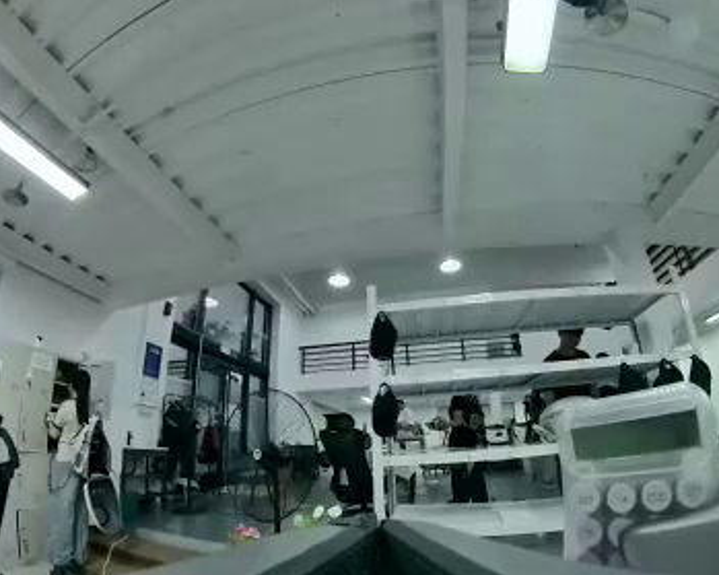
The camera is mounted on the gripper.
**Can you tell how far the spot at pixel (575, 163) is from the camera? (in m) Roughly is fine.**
2.0

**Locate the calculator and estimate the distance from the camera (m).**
(649, 468), 0.1 meters

